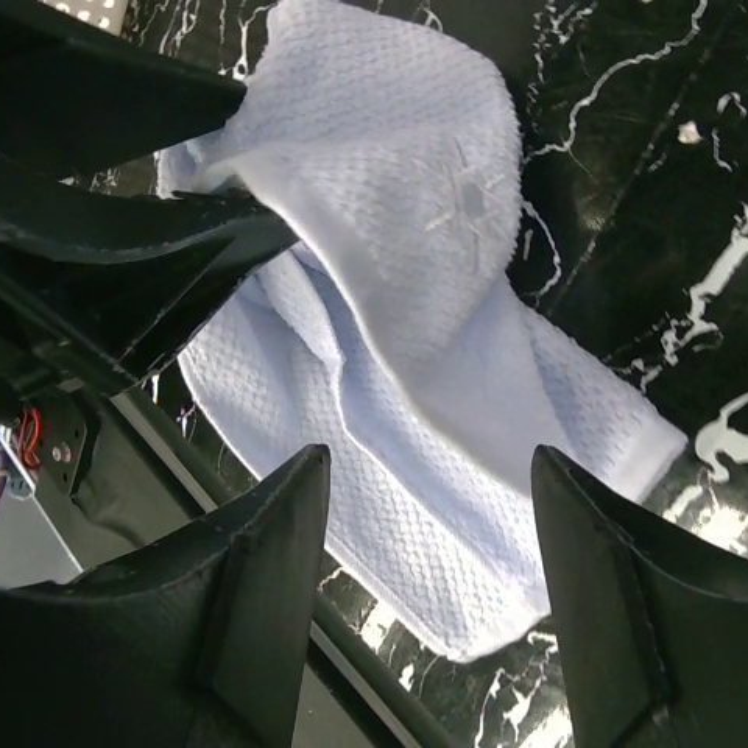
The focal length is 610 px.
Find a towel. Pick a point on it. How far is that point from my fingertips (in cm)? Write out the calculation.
Where the fingertips would meet: at (429, 460), depth ~ 14.9 cm
Towel: at (384, 342), depth ~ 16.8 cm
Forward = object depth - fingertip depth = 16.8 - 14.9 = 1.9 cm
Right of the fingertips ~ -1.3 cm
Down from the fingertips ~ -3.0 cm
Straight-line distance = sqrt(forward**2 + right**2 + down**2) = sqrt(1.9**2 + (-1.3)**2 + (-3.0)**2) = 3.8 cm
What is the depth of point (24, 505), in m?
0.487
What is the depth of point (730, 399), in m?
0.195
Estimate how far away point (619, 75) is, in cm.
20.6
